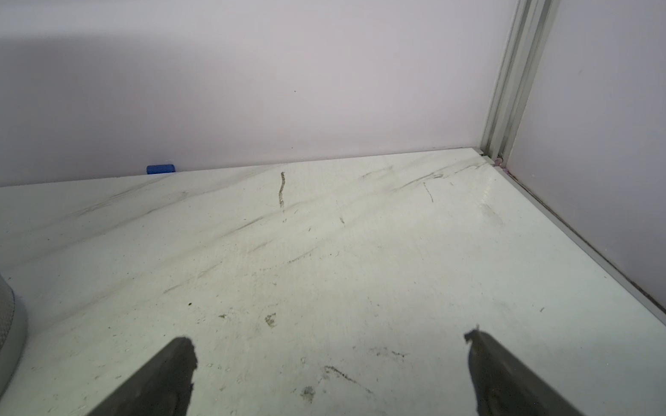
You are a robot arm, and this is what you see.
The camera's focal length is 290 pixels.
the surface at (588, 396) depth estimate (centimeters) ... 18
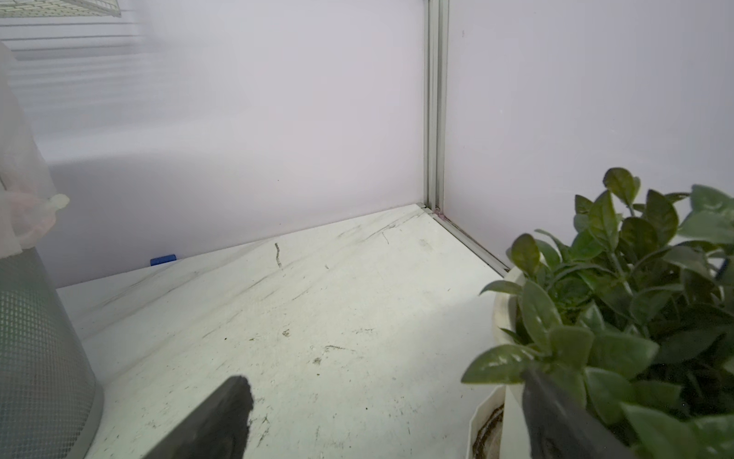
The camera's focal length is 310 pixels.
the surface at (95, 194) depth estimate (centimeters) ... 47
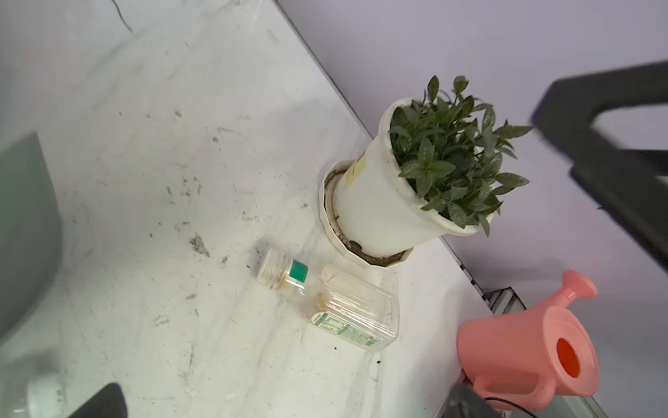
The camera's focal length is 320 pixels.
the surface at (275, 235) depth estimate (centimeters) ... 40
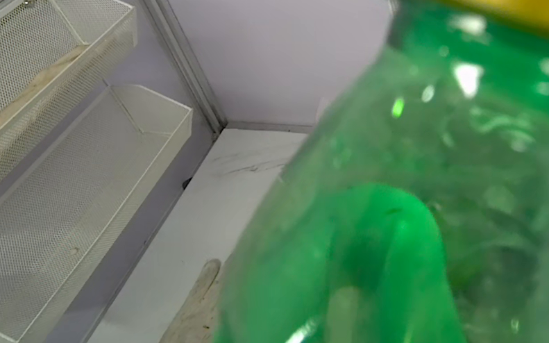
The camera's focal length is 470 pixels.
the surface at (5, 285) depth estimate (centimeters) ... 68
